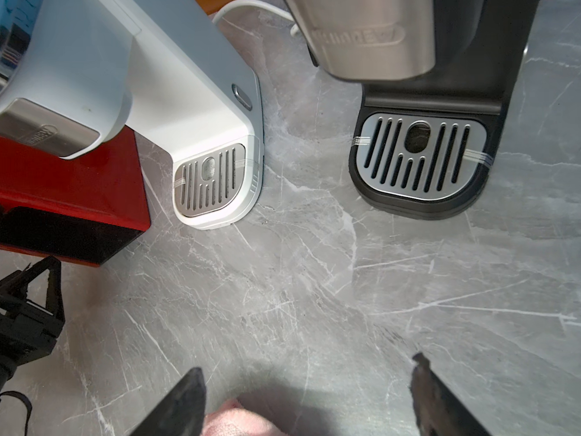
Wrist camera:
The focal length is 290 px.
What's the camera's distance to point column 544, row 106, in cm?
approximately 22.7 cm

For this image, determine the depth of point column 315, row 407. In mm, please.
approximately 249 mm

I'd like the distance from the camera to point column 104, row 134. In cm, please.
approximately 21.0 cm

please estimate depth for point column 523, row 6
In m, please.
approximately 0.154 m

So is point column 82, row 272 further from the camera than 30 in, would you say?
no

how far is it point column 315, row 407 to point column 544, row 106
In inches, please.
approximately 12.0 in

